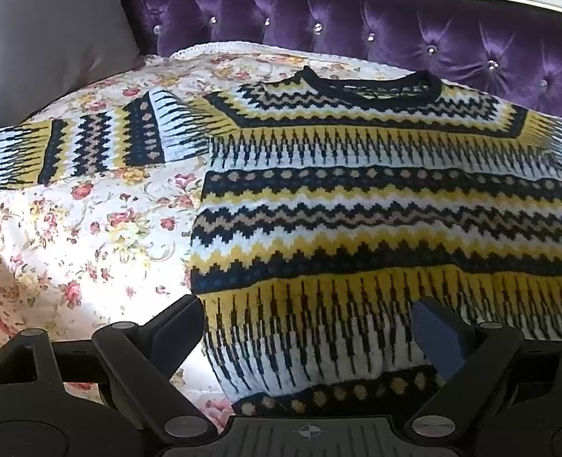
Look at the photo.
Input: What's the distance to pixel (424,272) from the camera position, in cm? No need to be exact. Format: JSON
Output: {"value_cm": 29}
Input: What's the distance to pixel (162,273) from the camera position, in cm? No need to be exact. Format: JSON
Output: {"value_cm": 32}
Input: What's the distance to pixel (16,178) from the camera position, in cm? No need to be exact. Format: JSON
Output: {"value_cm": 39}
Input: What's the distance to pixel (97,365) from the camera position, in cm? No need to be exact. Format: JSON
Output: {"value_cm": 9}
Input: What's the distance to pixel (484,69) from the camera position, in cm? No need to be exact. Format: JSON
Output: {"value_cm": 52}
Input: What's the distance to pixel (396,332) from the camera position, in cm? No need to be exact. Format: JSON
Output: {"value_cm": 26}
